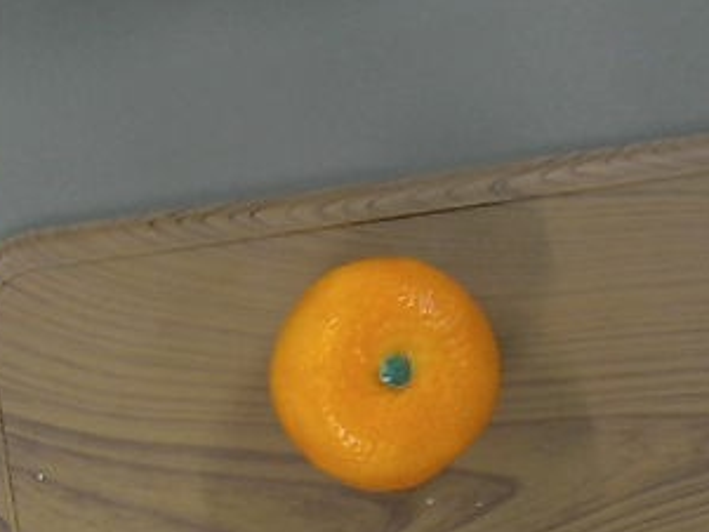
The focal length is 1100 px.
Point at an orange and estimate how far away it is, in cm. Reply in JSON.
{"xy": [385, 354], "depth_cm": 31.6}
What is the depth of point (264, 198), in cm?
37.2
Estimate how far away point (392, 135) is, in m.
0.379
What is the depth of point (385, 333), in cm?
31.7
